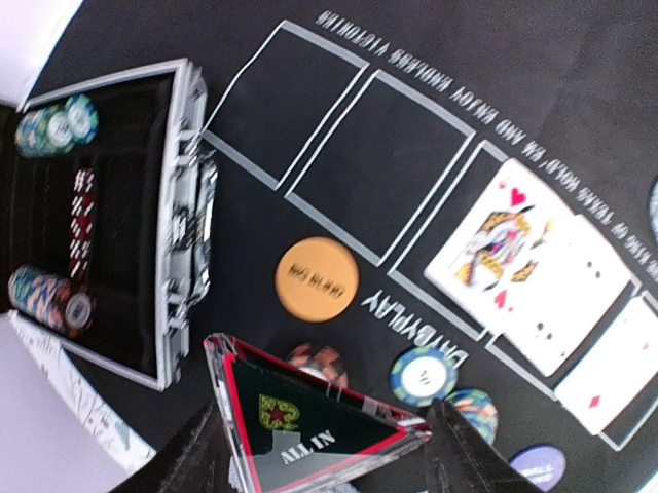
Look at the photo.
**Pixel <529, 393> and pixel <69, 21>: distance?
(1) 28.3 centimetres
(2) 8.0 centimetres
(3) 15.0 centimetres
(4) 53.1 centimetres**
4

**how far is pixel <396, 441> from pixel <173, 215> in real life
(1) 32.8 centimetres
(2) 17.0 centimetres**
2

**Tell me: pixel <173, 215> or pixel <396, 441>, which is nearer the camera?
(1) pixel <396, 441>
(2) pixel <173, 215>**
1

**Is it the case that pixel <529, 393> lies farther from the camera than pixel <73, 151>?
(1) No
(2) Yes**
1

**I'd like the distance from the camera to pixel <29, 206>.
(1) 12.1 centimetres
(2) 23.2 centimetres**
2

